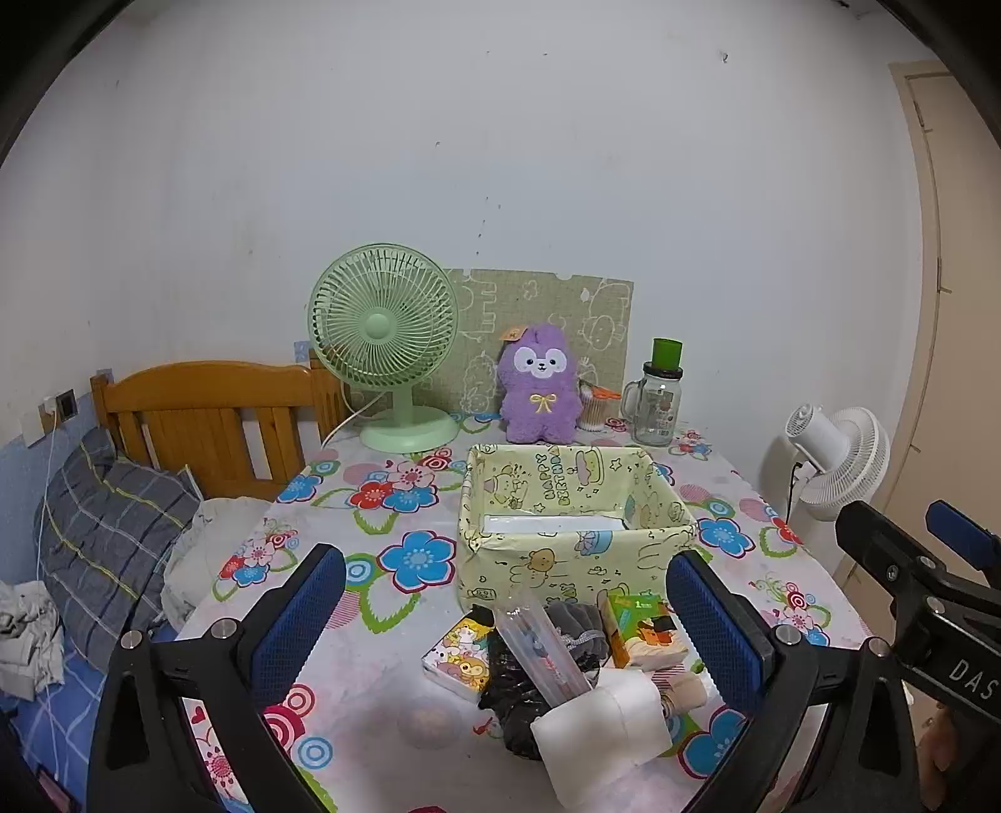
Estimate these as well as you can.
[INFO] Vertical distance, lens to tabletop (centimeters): 27.6
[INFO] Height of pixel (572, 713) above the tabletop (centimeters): 4.8
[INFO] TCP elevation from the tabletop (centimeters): 19.1
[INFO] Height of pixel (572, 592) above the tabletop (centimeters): 3.8
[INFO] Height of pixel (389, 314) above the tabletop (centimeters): 22.2
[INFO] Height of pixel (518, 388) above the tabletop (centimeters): 8.5
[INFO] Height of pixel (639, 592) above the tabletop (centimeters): 3.0
